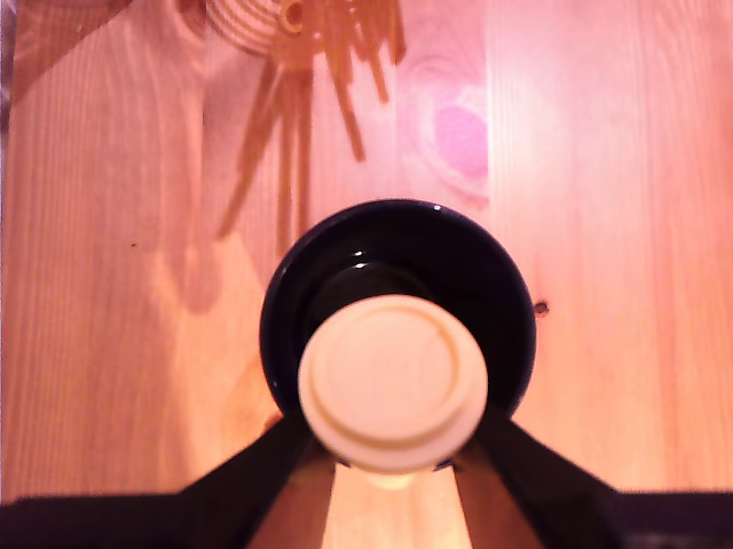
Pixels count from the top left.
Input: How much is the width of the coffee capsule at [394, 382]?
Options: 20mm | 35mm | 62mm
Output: 35mm
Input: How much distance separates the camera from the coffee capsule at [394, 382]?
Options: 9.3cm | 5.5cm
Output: 9.3cm
